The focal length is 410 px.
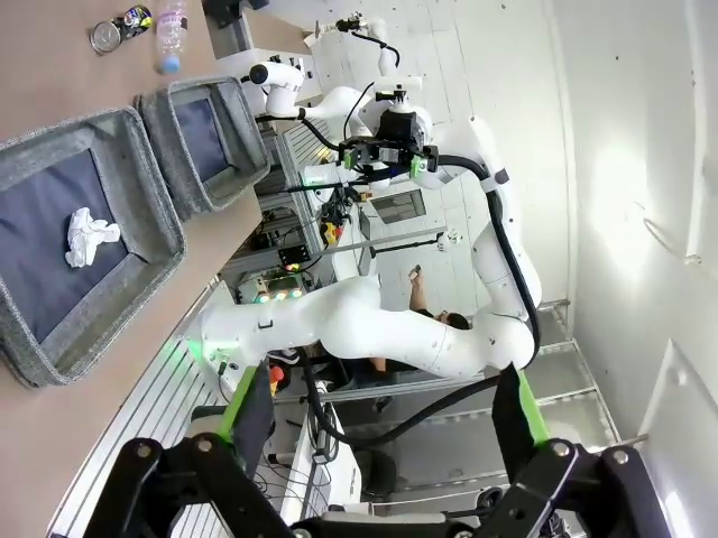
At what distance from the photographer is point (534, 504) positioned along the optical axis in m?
0.07

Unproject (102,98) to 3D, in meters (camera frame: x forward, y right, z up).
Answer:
(0.449, -0.367, 0.249)

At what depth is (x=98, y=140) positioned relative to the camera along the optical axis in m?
0.43

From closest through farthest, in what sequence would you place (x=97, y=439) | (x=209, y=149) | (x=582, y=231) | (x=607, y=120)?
(x=97, y=439) → (x=209, y=149) → (x=607, y=120) → (x=582, y=231)

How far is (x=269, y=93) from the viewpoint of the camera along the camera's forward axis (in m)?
1.25

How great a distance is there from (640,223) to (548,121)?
1.22 metres

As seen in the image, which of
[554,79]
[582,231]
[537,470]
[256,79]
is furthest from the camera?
[582,231]

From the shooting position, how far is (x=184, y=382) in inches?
30.57

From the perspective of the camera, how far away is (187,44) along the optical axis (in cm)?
68.3

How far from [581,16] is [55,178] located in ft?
9.61

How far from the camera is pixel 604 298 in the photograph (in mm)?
2964

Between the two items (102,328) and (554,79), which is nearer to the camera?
(102,328)

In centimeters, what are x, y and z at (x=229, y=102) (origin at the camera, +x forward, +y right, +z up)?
(75.3, -27.7, 35.4)

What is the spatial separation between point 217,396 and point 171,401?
16.3 cm

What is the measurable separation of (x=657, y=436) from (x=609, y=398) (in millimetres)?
915

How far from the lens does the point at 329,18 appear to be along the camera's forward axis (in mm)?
2794

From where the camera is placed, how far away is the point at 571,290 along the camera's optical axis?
143.46 inches

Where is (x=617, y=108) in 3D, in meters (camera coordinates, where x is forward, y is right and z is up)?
(2.027, 1.565, 1.034)

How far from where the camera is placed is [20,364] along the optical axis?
272 mm

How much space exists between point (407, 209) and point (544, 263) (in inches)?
60.95

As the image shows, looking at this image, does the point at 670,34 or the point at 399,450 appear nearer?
the point at 670,34

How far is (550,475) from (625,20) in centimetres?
248.4

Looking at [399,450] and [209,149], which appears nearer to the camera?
[209,149]
